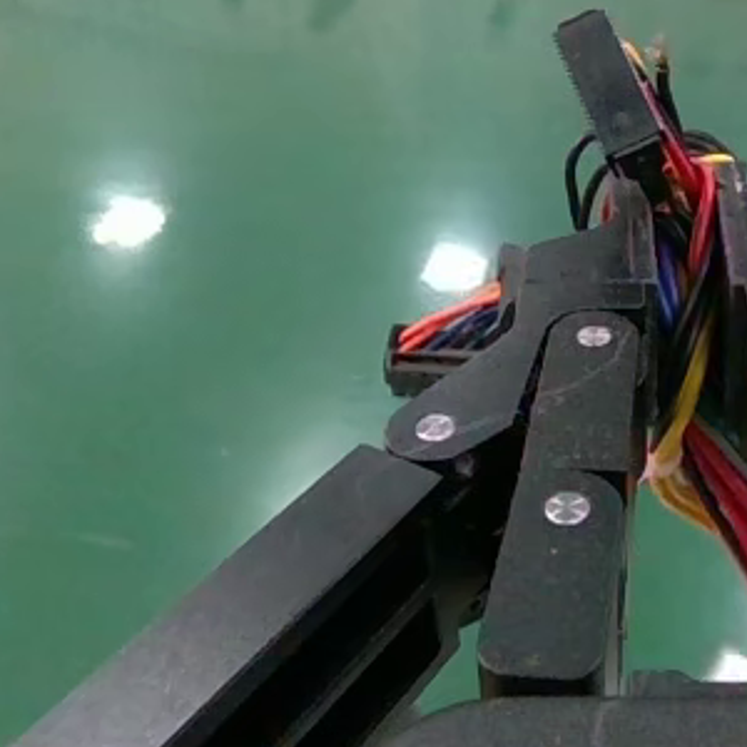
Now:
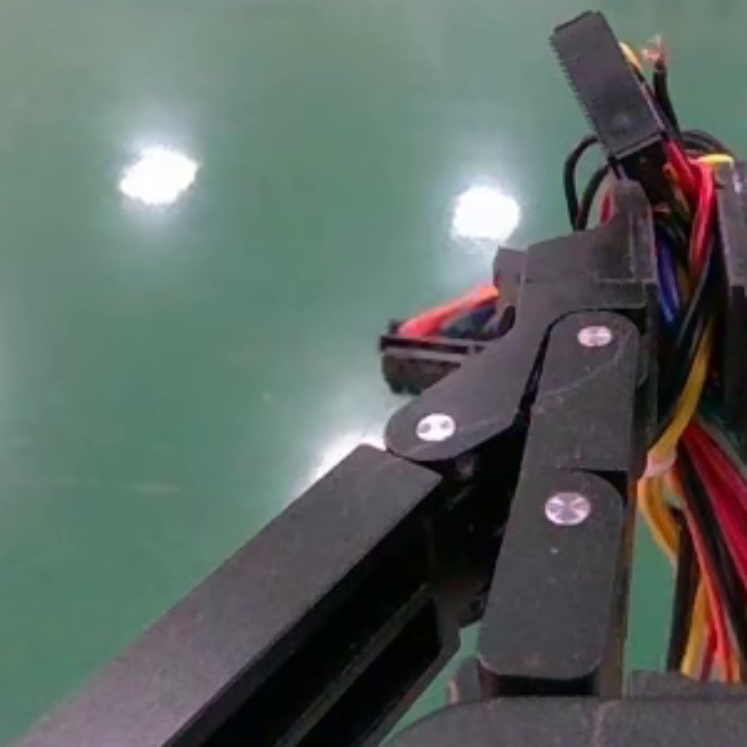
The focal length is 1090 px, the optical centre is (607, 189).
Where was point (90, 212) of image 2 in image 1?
[55, 260]
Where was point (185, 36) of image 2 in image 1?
[158, 86]
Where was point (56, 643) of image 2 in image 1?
[0, 697]
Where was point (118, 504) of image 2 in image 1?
[70, 555]
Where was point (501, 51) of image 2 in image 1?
[472, 107]
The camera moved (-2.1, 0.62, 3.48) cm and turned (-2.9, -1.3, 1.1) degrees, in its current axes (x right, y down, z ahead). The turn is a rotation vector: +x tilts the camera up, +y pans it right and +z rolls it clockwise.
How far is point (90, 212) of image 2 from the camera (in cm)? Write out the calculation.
In image 1: (55, 260)
Lens distortion: small
Without the rotation = (55, 260) rotated by (2.9, 1.3, -1.1) degrees = (88, 214)
Parallax in x = 88 - 90 = -2 px, too small to triangulate
Estimated depth ≈ 225.8 cm
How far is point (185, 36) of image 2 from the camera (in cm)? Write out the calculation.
In image 1: (158, 86)
Lens distortion: small
Without the rotation = (158, 86) rotated by (2.9, 1.3, -1.1) degrees = (182, 40)
Parallax in y = 40 - 36 = 4 px, too small to triangulate
Estimated depth ≈ 306.3 cm
